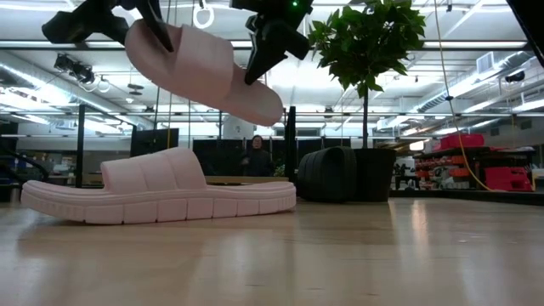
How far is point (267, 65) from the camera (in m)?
0.444
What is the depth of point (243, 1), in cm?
37.9
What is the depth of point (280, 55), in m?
0.433
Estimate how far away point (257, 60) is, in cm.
43.8
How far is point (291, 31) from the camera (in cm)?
35.4
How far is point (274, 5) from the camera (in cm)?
39.3
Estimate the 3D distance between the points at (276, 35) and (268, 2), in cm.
7.7
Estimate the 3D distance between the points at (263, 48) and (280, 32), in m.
0.083
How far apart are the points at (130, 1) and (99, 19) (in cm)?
9.7
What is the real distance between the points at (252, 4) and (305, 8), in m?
0.079
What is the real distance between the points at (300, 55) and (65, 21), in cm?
27.6
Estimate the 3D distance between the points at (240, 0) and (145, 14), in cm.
13.2
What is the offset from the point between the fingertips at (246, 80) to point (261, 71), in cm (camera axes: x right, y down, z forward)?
2.5, -1.0, -1.3
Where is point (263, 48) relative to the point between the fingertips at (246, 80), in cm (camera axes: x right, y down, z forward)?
2.8, -4.0, -3.3
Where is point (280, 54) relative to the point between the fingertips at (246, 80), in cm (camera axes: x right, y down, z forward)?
5.4, -3.0, -3.6
